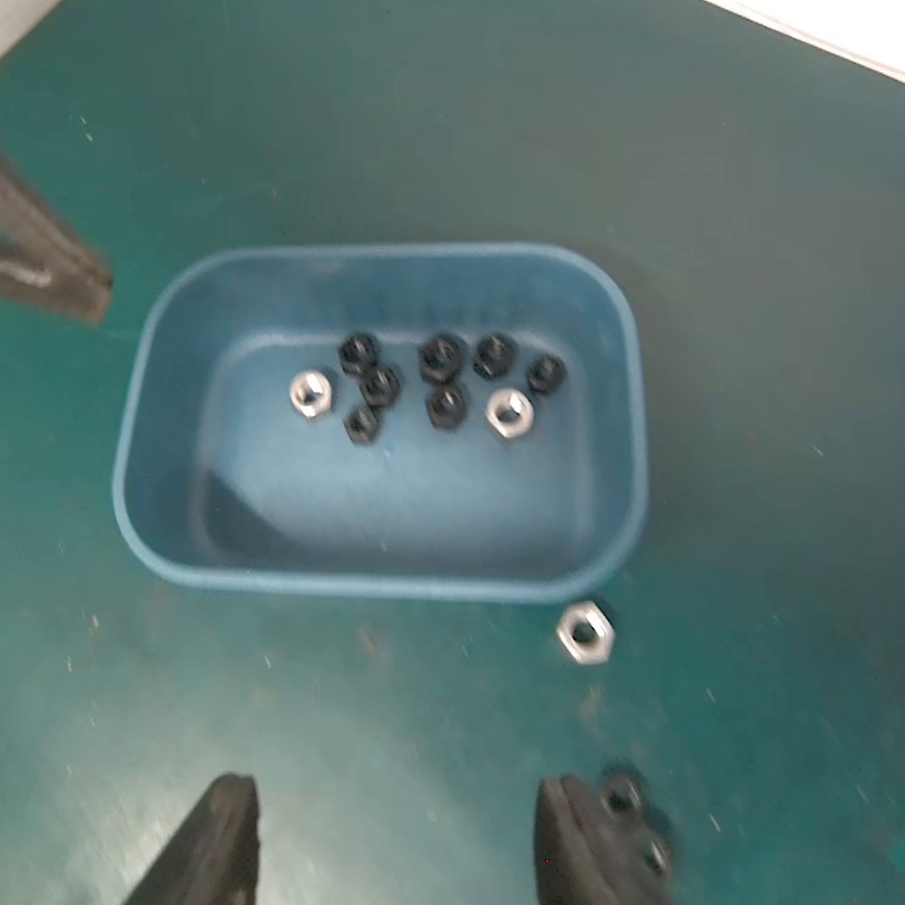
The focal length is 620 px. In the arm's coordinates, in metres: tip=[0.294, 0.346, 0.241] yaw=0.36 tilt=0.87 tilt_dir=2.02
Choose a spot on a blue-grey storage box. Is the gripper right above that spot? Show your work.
Blue-grey storage box: at (140, 456)
Spot straight below the gripper: (428, 767)
Error right in the picture: about -0.142 m
Error up in the picture: about 0.136 m
Picture right, in the arm's axes = (cos(yaw), sin(yaw)) = (cos(0.36), sin(0.36)) = (0.936, 0.352)
Picture up, in the arm's axes = (-sin(yaw), cos(yaw)) = (-0.352, 0.936)
Move = error right * picture right + error up * picture up = -0.142 * (0.936, 0.352) + 0.136 * (-0.352, 0.936) = (-0.181, 0.077) m
Goal = tip + move = (0.294, 0.346) + (-0.181, 0.077) = (0.113, 0.423) m
Distance to move = sqrt((-0.181)^2 + 0.077^2) = 0.197 m
Lined up (within 0.02 m)? 0.197 >= 0.02, so no
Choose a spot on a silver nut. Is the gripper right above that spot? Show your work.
Silver nut: at (586, 633)
Spot straight below the gripper: (428, 767)
Error right in the picture: about 0.082 m
Error up in the picture: about 0.060 m
Picture right, in the arm's axes = (cos(yaw), sin(yaw)) = (cos(0.36), sin(0.36)) = (0.936, 0.352)
Picture up, in the arm's axes = (-sin(yaw), cos(yaw)) = (-0.352, 0.936)
Move = error right * picture right + error up * picture up = 0.082 * (0.936, 0.352) + 0.060 * (-0.352, 0.936) = (0.056, 0.085) m
Goal = tip + move = (0.294, 0.346) + (0.056, 0.085) = (0.350, 0.431) m
Distance to move = sqrt(0.056^2 + 0.085^2) = 0.102 m
Lined up (within 0.02 m)? 0.102 >= 0.02, so no
